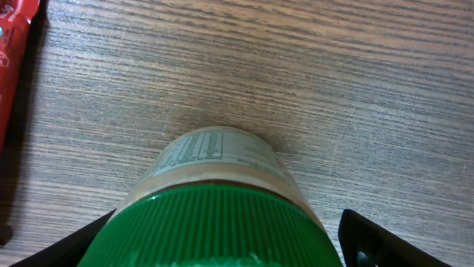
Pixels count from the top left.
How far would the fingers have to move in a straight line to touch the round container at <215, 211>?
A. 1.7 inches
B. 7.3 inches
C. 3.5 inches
A. 1.7 inches
